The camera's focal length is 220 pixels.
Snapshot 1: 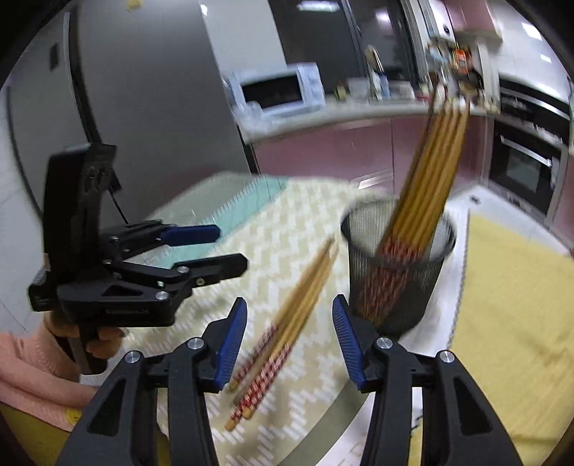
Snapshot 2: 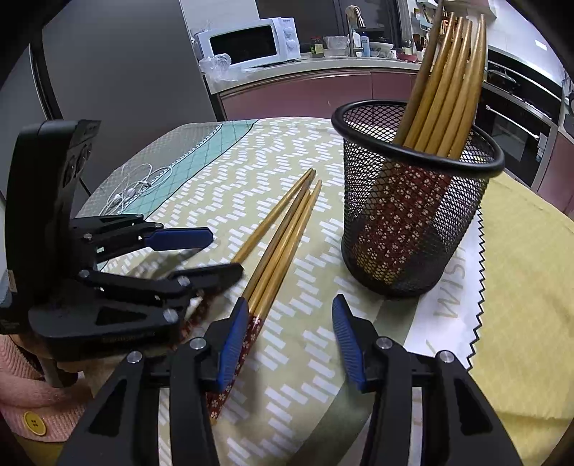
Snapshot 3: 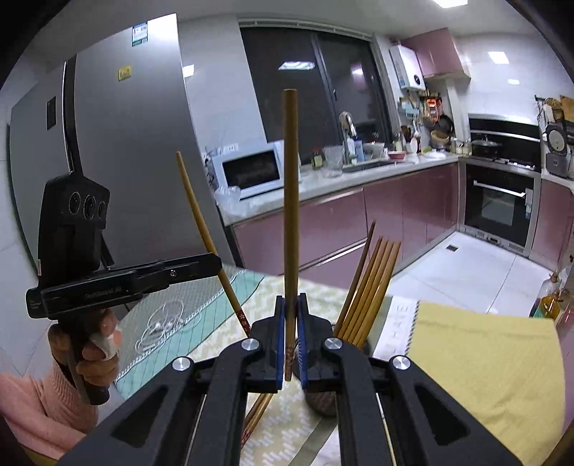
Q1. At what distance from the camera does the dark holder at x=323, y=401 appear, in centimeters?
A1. 21.0cm.

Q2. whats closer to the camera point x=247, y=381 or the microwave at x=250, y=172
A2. Point x=247, y=381.

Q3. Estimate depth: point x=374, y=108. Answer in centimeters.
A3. 180.2cm.

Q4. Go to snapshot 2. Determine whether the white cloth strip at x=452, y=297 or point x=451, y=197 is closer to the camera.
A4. Point x=451, y=197.

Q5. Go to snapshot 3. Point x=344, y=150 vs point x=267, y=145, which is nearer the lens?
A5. Point x=267, y=145.

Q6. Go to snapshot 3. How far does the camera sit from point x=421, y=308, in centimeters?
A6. 32.8cm.

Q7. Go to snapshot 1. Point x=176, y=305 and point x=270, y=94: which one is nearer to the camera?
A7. Point x=176, y=305.

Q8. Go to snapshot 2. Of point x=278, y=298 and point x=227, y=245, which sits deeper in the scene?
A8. Point x=227, y=245.

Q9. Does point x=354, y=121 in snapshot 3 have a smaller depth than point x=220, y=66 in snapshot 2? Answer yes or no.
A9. No.

